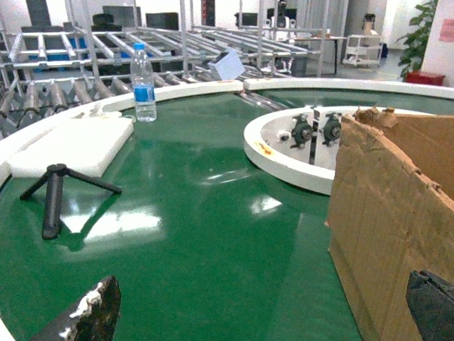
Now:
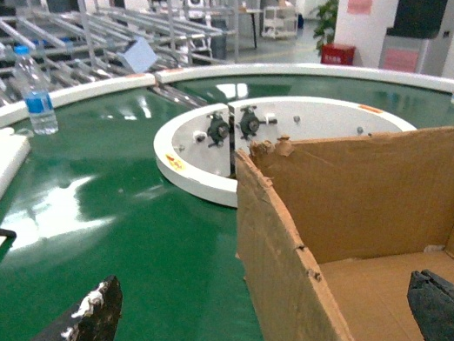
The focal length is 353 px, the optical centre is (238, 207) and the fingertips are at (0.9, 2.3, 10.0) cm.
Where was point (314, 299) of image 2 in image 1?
[435, 203]
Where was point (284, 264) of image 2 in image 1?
[395, 196]
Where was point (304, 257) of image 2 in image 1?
[423, 178]
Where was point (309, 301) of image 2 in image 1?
[427, 211]
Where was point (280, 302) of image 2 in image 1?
[382, 241]
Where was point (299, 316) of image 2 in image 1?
[409, 238]
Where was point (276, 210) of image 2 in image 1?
[389, 150]
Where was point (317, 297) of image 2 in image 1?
[440, 200]
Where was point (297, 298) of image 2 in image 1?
[409, 220]
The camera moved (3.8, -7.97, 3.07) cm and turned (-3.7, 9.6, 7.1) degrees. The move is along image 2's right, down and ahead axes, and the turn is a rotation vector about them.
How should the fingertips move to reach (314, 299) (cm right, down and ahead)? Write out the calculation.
In image 1: (435, 203)
Lens distortion: small
With the camera's turn undone = (435, 203) rotated by (3.7, -9.6, -7.1) degrees = (361, 162)
Disparity in y = 162 - 299 = -137 px
Pixels from centre = 162 - 207 = -45 px
Depth = (focal length × move down - pixels from centre × move ahead) / disparity = (353 × (-7.97) - (-45) × 3.07) / (-137) = (-2813.41 - (-138.15)) / (-137) = -2675.26 / (-137) = 19.5 cm
Right of the camera = (x - centre x) × depth / focal length = (314 - 238) × 19.5 / 353 = 4.2 cm
Down from the camera = (y - centre y) × depth / focal length = (299 - 207) × 19.5 / 353 = 5.1 cm
Offset = (right, down, depth) - fingertips = (4.2, 5.1, 19.5) - (0.9, 2.3, 10.0) = (3.3, 2.8, 9.5) cm
Between the fingers? no
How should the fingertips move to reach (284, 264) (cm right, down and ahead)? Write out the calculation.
In image 1: (395, 196)
Lens distortion: small
With the camera's turn undone = (395, 196) rotated by (3.7, -9.6, -7.1) degrees = (326, 160)
Disparity in y = 160 - 264 = -104 px
Pixels from centre = 160 - 207 = -47 px
Depth = (focal length × move down - pixels from centre × move ahead) / disparity = (353 × (-7.97) - (-47) × 3.07) / (-104) = (-2813.41 - (-144.29)) / (-104) = -2669.12 / (-104) = 25.7 cm
Right of the camera = (x - centre x) × depth / focal length = (284 - 238) × 25.7 / 353 = 3.3 cm
Down from the camera = (y - centre y) × depth / focal length = (264 - 207) × 25.7 / 353 = 4.1 cm
Offset = (right, down, depth) - fingertips = (3.3, 4.1, 25.7) - (0.9, 2.3, 10.0) = (2.4, 1.8, 15.7) cm
Between the fingers? no
